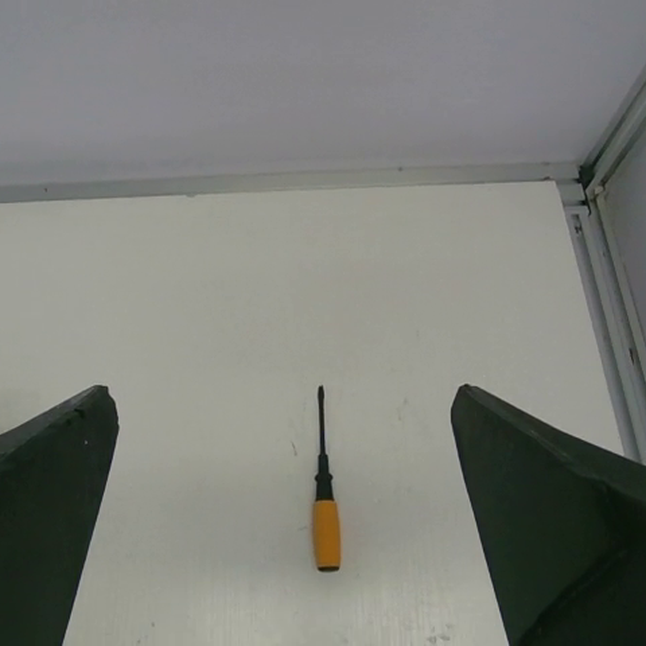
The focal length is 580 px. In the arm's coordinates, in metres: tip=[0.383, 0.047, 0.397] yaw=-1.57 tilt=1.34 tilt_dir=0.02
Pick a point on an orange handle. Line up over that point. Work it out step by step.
Orange handle: pixel (326, 524)
Where the gripper would land: (311, 549)
Offset right in the picture: about 0.013 m
Offset up in the picture: about 0.018 m
Picture right, in the arm's axes = (cos(yaw), sin(yaw)) = (cos(-1.57), sin(-1.57)) = (0.001, -1.000)
Picture up, in the arm's axes = (-sin(yaw), cos(yaw)) = (1.000, 0.001)
Move = offset right * picture right + offset up * picture up = 0.013 * (0.001, -1.000) + 0.018 * (1.000, 0.001) = (0.018, -0.013) m
New position = tip + move = (0.383, 0.047) + (0.018, -0.013) = (0.401, 0.034) m
Length of the move = sqrt(0.018^2 + (-0.013)^2) = 0.022 m
Lined up before moving (within 0.02 m)? 0.022 >= 0.02, so no
